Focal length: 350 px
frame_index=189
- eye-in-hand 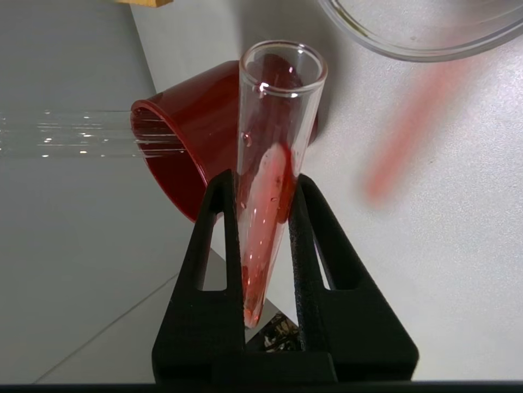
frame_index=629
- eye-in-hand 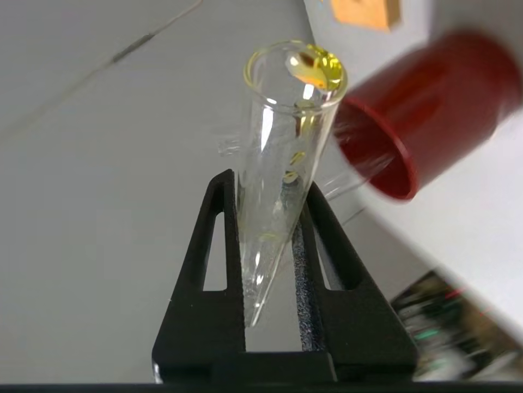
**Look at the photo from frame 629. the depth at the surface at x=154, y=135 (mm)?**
379

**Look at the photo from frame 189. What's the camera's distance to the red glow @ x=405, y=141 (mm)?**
188

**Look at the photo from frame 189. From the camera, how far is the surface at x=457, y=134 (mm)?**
165

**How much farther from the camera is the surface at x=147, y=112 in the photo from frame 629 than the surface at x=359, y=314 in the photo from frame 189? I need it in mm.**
286

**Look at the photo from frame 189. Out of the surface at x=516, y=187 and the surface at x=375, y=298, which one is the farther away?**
surface at x=516, y=187

